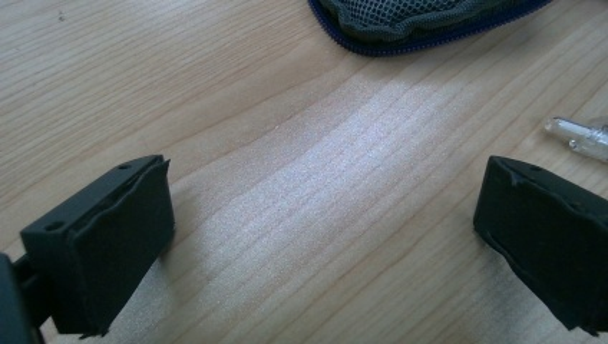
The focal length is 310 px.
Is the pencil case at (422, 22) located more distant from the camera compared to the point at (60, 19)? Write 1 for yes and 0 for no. 0
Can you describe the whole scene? A gripper with two black fingers is open over a pale wood-grain surface, with nothing between the fingers. At the top is part of a dark zippered item with mesh inside, and at the right edge is the end of a clear, shiny object. Light reflects off the middle of the surface.
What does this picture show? Two dark gripper fingers are held open above a light wooden surface, with a couple of items partly visible at the edges.
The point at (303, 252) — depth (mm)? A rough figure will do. Roughly 93mm
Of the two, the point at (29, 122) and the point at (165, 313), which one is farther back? The point at (29, 122)
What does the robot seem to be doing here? Unclear, perhaps reaching over a table
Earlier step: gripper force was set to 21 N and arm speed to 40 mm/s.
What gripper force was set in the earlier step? The gripper force was set to 21 N.
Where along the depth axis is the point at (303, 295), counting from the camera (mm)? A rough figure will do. Roughly 89mm
